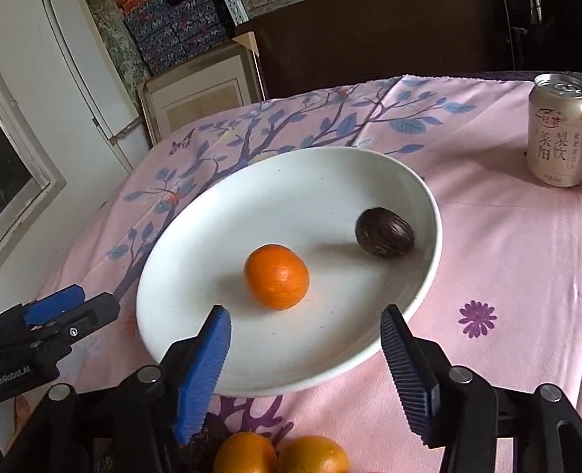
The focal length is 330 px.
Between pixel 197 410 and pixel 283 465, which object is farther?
pixel 283 465

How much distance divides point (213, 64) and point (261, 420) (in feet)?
4.06

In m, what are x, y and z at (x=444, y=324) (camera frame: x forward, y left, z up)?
(0.187, -0.098, -0.057)

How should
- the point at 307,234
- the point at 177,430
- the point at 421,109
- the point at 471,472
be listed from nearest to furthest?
the point at 471,472
the point at 177,430
the point at 307,234
the point at 421,109

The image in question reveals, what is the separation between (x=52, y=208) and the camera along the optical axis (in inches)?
41.83

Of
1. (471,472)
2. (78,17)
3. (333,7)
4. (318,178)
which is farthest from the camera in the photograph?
(78,17)

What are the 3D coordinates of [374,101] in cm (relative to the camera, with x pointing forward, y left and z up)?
(41.6, -11.5, 18.8)

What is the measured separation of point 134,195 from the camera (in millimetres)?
497

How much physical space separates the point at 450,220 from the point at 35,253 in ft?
4.44

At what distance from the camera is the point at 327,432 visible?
0.550ft

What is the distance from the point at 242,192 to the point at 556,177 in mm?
315

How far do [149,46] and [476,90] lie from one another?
4.866 feet

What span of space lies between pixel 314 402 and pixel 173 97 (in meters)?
1.38

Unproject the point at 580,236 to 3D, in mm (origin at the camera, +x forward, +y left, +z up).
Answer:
(175, -221, -1)

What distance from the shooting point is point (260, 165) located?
1.148ft

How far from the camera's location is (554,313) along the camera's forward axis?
0.15m

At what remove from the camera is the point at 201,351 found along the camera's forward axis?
0.296 feet

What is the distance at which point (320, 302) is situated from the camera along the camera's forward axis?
0.754ft

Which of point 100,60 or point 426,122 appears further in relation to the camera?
point 100,60

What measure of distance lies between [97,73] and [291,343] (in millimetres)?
1517

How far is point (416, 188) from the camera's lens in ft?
0.79

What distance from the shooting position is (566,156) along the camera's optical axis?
192 mm

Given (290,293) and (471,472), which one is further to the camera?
(290,293)
